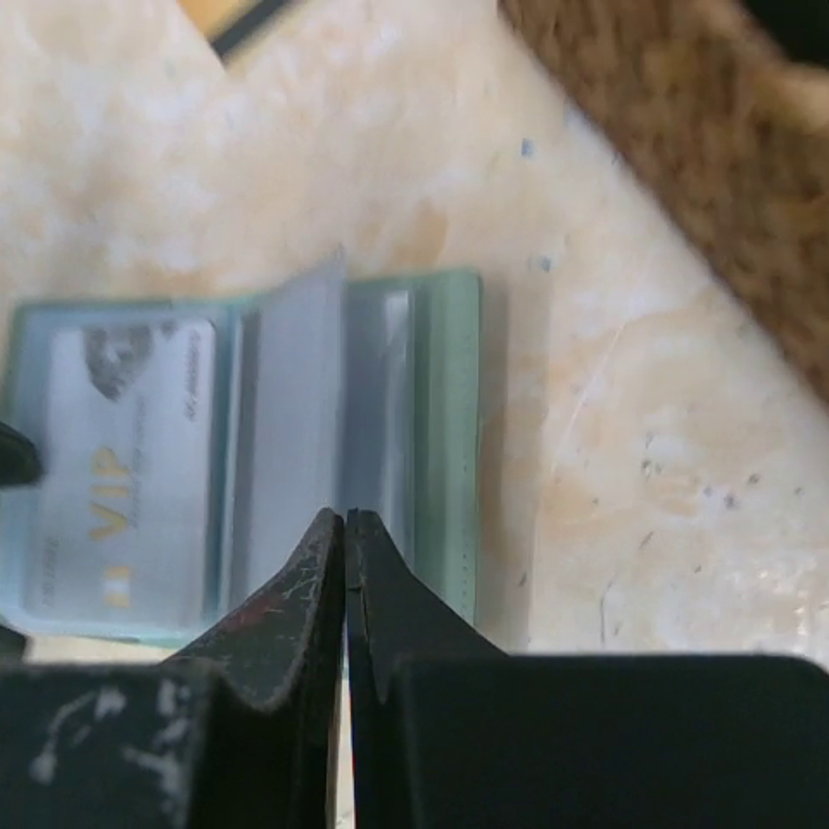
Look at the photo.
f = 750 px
Q: Which side of the image centre is crowded by the pale grey-white credit card @ (118, 569), right or left?
A: Left
Q: Should a rope on the woven basket @ (774, 147) be pulled rightwards to centre it in the frame?
A: No
